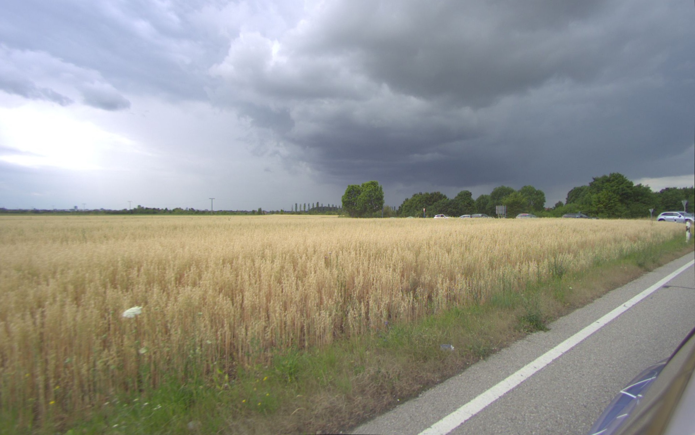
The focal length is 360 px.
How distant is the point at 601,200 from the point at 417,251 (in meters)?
83.7

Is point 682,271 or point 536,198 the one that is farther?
point 536,198

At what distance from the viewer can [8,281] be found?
11.4ft

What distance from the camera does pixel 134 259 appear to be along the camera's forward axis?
4.62 m

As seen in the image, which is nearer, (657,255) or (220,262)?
(220,262)

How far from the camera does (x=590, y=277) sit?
752cm

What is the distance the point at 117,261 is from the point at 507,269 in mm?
6438

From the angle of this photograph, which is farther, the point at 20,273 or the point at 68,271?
the point at 68,271

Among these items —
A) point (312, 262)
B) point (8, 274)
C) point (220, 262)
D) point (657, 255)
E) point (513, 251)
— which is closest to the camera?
point (8, 274)

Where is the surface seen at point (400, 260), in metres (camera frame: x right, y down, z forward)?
(1.04, 0.81, 6.41)

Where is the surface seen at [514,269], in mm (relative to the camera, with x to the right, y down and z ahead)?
(3281, 1034, 6871)

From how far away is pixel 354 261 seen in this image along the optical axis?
5736 mm

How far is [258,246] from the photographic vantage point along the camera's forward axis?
5804mm

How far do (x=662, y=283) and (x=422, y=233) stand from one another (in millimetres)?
4843

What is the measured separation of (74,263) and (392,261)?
431 centimetres

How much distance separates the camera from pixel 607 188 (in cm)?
7340

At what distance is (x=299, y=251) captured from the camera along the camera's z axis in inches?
236

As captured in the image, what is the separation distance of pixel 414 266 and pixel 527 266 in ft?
8.86

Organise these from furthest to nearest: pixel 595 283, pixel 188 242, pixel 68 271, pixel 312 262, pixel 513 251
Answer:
pixel 513 251, pixel 595 283, pixel 188 242, pixel 312 262, pixel 68 271

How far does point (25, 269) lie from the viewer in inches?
151

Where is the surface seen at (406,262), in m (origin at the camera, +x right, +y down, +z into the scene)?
(1.14, 0.84, 6.40)

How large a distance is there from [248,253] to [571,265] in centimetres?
658

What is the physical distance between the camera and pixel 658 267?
363 inches
